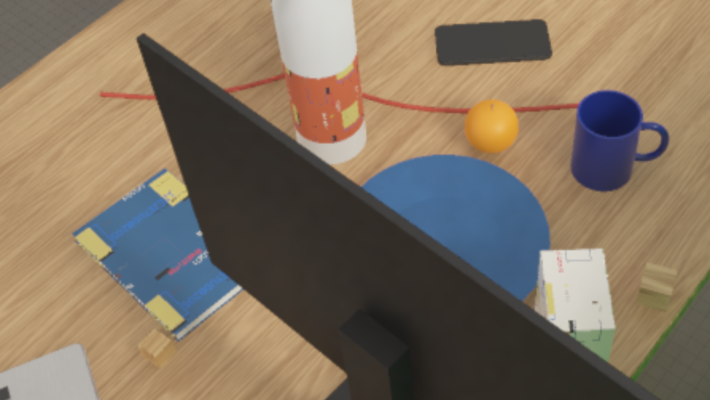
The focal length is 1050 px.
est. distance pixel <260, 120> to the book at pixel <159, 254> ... 1.6 feet
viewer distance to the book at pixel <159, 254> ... 4.1 feet
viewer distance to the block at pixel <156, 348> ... 3.8 feet
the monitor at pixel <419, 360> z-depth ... 2.8 feet
